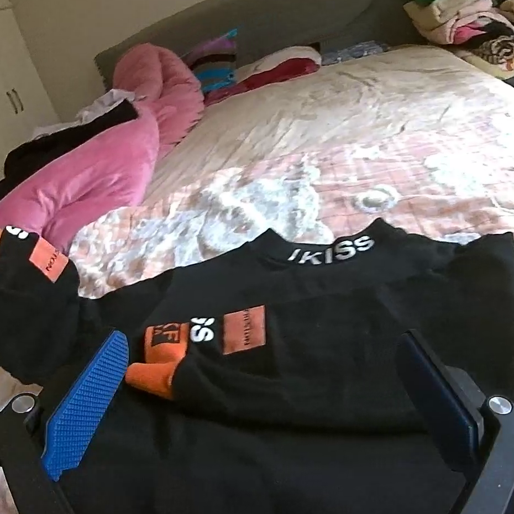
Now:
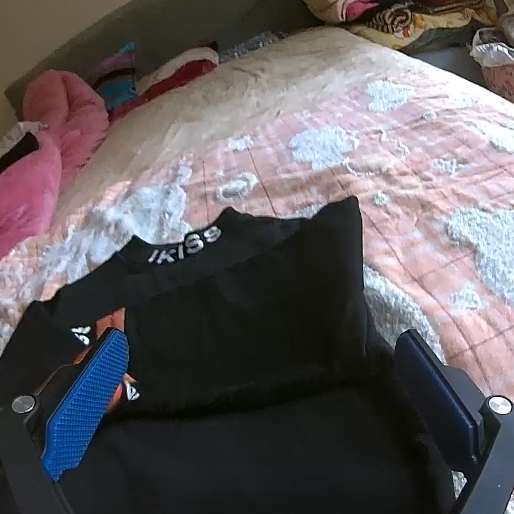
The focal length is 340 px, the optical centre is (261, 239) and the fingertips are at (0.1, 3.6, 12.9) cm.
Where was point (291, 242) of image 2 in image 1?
[452, 268]
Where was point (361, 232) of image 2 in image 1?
out of view
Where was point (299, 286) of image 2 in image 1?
[468, 313]
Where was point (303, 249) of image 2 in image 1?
[466, 276]
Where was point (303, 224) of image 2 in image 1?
[459, 250]
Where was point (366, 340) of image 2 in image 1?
out of view
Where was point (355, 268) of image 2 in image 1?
out of view
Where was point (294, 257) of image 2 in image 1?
[458, 283]
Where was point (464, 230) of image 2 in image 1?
out of view
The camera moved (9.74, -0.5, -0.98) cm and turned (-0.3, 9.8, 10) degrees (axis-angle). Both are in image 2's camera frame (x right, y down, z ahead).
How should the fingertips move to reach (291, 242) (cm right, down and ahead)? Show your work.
Same point in image 1: (452, 268)
Lens distortion: too large to triangulate
Estimated depth ≈ 29.9 cm
Right of the camera = (x - centre x) × depth / focal length = (291 - 261) × 29.9 / 340 = 2.6 cm
Down from the camera = (y - centre y) × depth / focal length = (242 - 239) × 29.9 / 340 = 0.3 cm
Offset = (right, down, depth) - fingertips = (2.6, 0.3, 29.9) - (0.1, 3.6, 12.9) = (2.5, -3.3, 17.0) cm
Between the fingers? no
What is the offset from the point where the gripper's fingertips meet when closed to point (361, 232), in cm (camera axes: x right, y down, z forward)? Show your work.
Same point in image 1: out of view, so can't triangulate
Estimated depth ≈ 26.5 cm
Right of the camera ≈ 8.0 cm
Down from the camera ≈ -0.6 cm
Offset = (right, down, depth) - fingertips = (8.0, -0.6, 26.5) - (0.1, 3.6, 12.9) = (7.9, -4.2, 13.6) cm
Between the fingers? no
